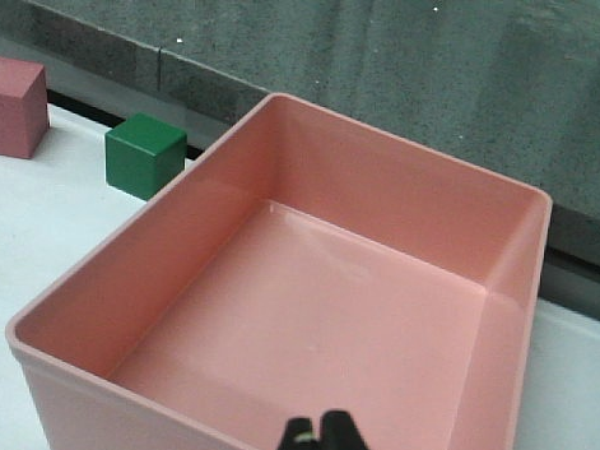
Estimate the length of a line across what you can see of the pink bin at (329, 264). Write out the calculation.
Real size ~ 25.5 cm
Edges: (57, 281), (525, 355)
Apparent size = sqrt((525 - 57)**2 + (355 - 281)**2) = 474 px
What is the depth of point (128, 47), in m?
0.54
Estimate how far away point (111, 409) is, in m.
0.29
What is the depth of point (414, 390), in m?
0.45
